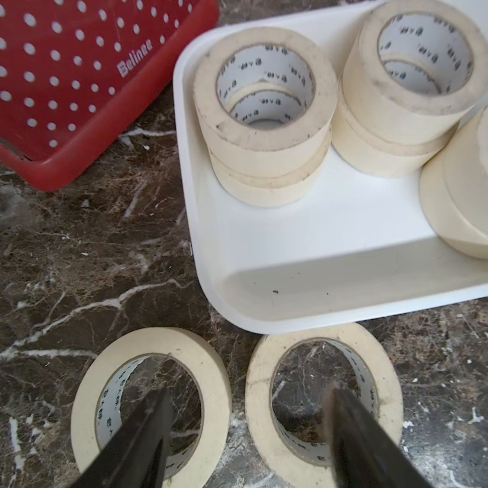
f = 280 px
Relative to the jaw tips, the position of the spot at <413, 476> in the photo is lower.
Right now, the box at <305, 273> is 17 centimeters from the gripper tips.
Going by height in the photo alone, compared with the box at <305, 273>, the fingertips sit lower.
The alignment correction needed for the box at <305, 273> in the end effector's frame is 5 centimeters to the right and 5 centimeters down.
